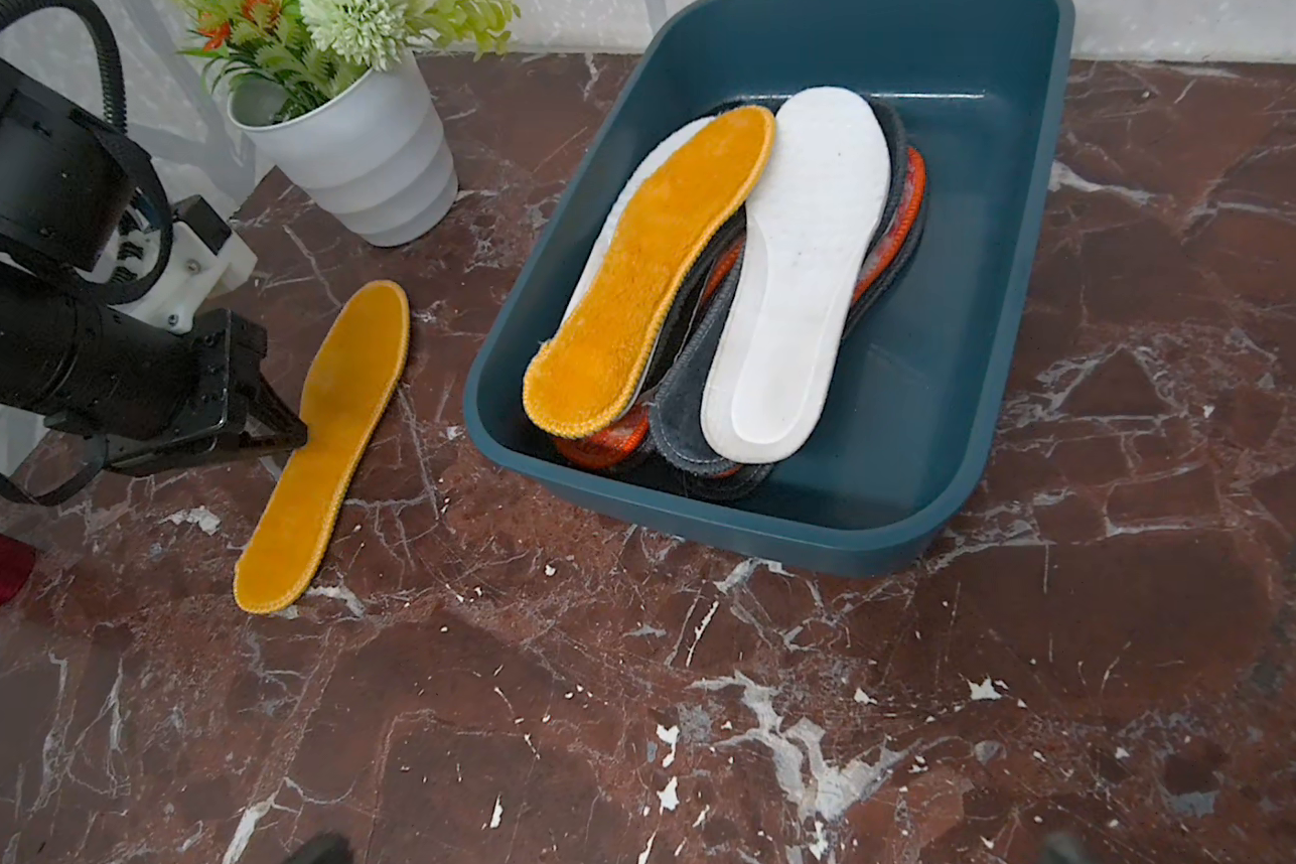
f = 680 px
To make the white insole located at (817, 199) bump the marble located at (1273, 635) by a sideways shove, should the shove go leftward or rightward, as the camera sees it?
Rightward
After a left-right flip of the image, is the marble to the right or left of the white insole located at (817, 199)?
Left
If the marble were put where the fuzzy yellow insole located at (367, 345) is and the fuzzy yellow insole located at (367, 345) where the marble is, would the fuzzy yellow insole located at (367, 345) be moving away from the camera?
No
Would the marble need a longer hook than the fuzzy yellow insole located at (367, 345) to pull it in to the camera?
No
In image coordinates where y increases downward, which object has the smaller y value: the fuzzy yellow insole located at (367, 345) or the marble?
The fuzzy yellow insole
